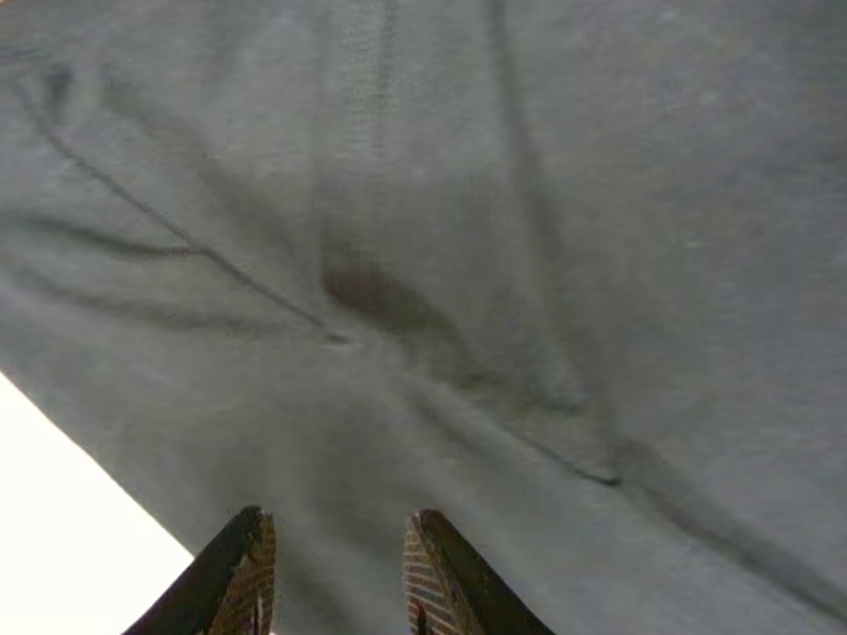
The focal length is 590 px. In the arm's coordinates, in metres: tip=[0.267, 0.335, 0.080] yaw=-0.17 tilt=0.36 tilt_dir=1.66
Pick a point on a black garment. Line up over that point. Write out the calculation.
Black garment: pixel (392, 256)
Where the gripper would land: (366, 413)
Gap right in the image ≈ 0.008 m
Gap up in the image ≈ 0.049 m
Image right, in the arm's axes = (cos(yaw), sin(yaw)) = (cos(-0.17), sin(-0.17)) = (0.986, -0.169)
Image up, in the arm's axes = (-sin(yaw), cos(yaw)) = (0.169, 0.986)
Move = gap right × image right + gap up × image up = 0.008 × (0.986, -0.169) + 0.049 × (0.169, 0.986) = (0.016, 0.047) m
Goal = tip + move = (0.267, 0.335) + (0.016, 0.047) = (0.283, 0.382) m
Distance to move = √(0.016² + 0.047²) = 0.050 m
Lined up before moving (within 0.02 m)? 0.050 ≥ 0.02, so no
